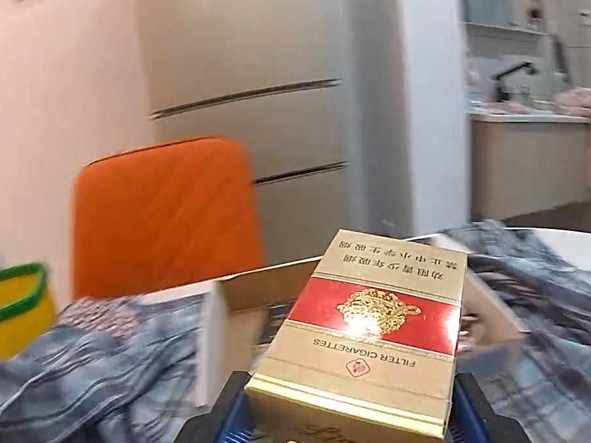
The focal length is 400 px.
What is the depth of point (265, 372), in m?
0.11
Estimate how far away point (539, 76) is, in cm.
171.0
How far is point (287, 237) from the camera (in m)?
1.16
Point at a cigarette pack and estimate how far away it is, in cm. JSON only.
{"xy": [363, 344], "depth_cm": 11.6}
